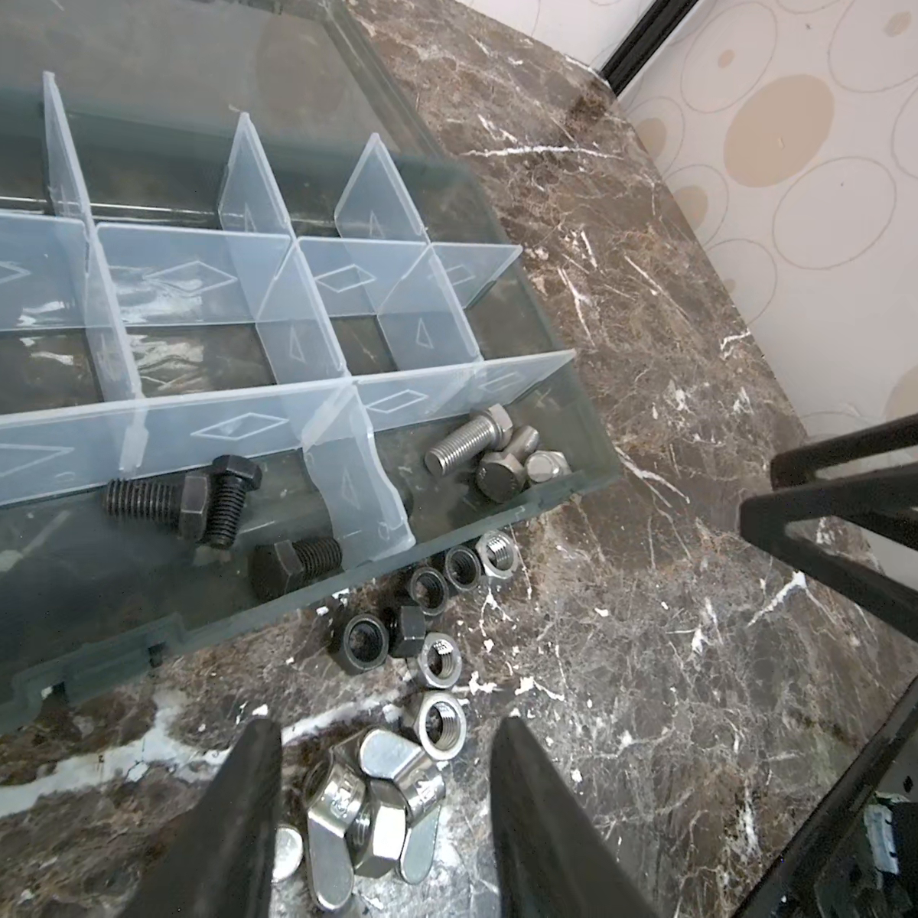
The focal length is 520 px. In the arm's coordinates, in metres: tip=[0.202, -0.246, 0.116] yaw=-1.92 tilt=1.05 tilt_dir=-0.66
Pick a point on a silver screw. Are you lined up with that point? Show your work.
Silver screw: at (484, 431)
Where the gripper would land if it went straight down: (227, 761)
Gap right in the picture ≈ 0.108 m
Gap up in the picture ≈ 0.140 m
Picture right, in the arm's axes = (cos(yaw), sin(yaw)) = (cos(-1.92), sin(-1.92)) = (-0.342, -0.940)
Picture up, in the arm's axes = (-sin(yaw), cos(yaw)) = (0.940, -0.342)
Move = gap right · picture right + gap up · picture up = 0.108 · (-0.342, -0.940) + 0.140 · (0.940, -0.342) = (0.095, -0.149) m
Goal = tip + move = (0.202, -0.246) + (0.095, -0.149) = (0.297, -0.395) m
Distance to move = √(0.095² + (-0.149)²) = 0.177 m
Lined up (within 0.02 m)? 0.177 ≥ 0.02, so no
